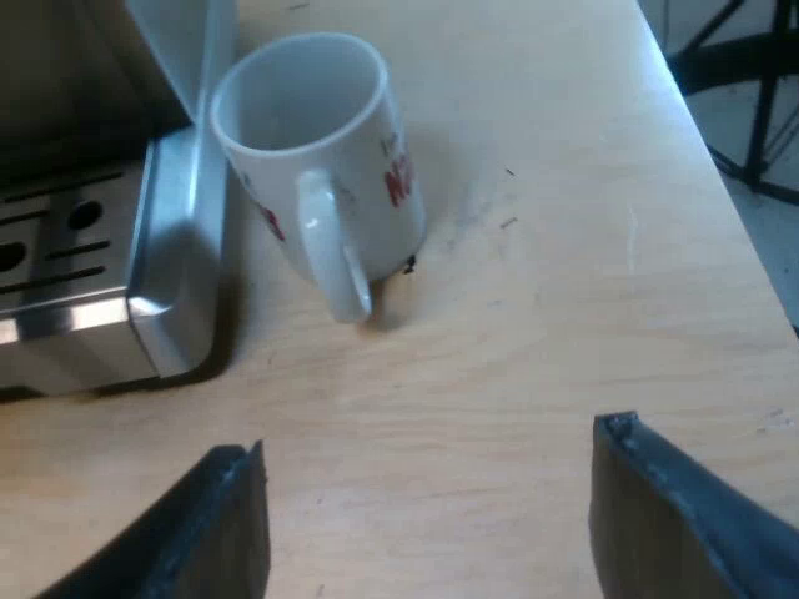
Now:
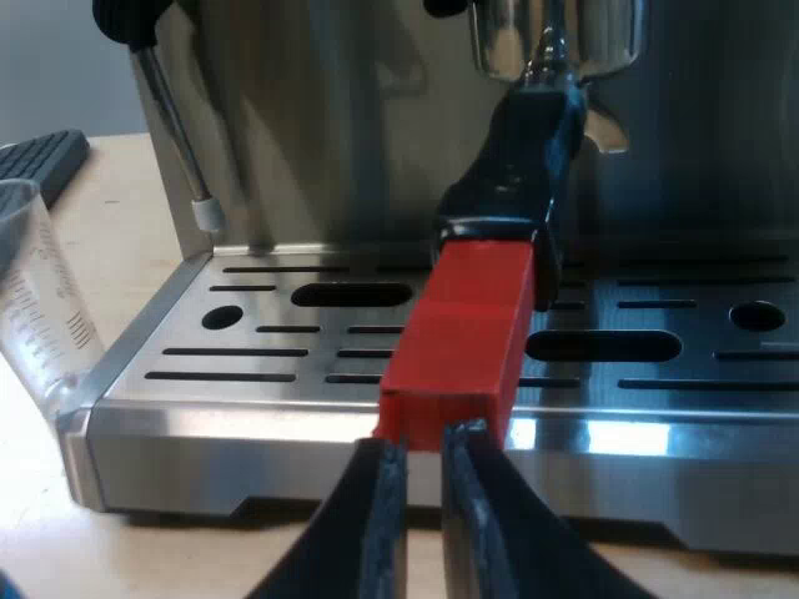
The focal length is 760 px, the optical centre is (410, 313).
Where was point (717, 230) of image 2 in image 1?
[82, 136]
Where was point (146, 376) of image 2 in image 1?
out of view
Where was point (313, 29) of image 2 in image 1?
out of view
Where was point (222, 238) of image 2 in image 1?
out of view
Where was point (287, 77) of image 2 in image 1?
out of view
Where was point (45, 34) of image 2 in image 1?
out of view
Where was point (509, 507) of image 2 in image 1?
on the gripper
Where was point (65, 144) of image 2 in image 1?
out of view
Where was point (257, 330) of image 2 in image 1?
out of view
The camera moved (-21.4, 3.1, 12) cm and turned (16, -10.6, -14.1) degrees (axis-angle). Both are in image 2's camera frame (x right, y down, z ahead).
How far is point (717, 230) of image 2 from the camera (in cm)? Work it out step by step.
In image 1: (82, 136)
Lens distortion: small
With the camera's turn undone = (82, 136) rotated by (-16, 10.6, 14.1) degrees = (268, 302)
Parallax in x = 268 − 717 = -449 px
Pixels from centre = 268 − 410 = -142 px
Depth = (focal length × move right − pixels from centre × move ahead) / parallax = (760 × (-21.4) − (-142) × 12) / (-449) = (-16264 − (-1704)) / (-449) = -14560 / (-449) = 32.4 cm
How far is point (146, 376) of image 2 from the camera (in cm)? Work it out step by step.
In image 1: out of view, so can't triangulate
Depth by eye ≈ 31.9 cm
